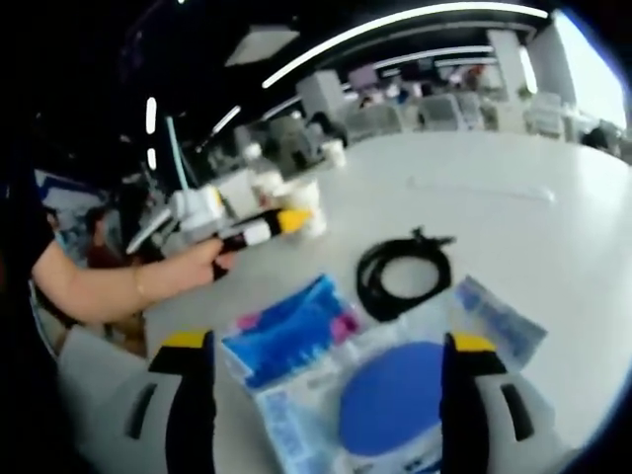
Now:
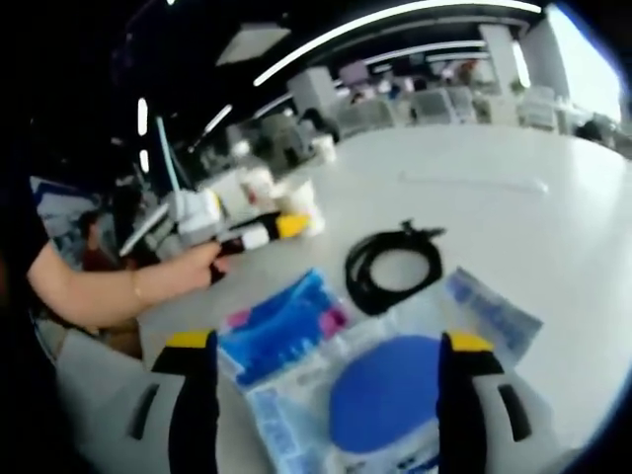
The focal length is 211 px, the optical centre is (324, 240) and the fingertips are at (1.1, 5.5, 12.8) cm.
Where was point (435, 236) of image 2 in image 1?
[445, 244]
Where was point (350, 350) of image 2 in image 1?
[361, 355]
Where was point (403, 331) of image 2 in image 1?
[413, 337]
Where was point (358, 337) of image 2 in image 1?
[369, 343]
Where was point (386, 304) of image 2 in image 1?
[397, 311]
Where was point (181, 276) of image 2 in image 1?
[184, 272]
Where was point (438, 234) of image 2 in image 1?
[448, 242]
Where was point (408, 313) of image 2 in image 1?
[418, 320]
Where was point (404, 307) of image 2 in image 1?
[414, 314]
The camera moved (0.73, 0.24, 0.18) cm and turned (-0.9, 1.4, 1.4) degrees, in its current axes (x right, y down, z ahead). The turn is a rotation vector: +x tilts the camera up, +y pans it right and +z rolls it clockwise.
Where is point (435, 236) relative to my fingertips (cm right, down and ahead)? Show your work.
Same point in image 1: (445, 244)
Lens distortion: too large to triangulate
Depth ~ 20.6 cm
Right of the camera ~ 12.0 cm
Down from the camera ~ -0.4 cm
From the fingertips = (right, down, depth) - fingertips = (12.0, -0.4, 20.6) - (1.1, 5.5, 12.8) = (10.9, -5.9, 7.8) cm
Between the fingers? no
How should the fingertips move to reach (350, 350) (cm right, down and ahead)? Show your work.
Same point in image 1: (361, 355)
Lens distortion: too large to triangulate
Depth ~ 14.7 cm
Right of the camera ~ 2.0 cm
Down from the camera ~ 8.5 cm
From the fingertips = (right, down, depth) - fingertips = (2.0, 8.5, 14.7) - (1.1, 5.5, 12.8) = (0.9, 3.0, 1.9) cm
Between the fingers? no
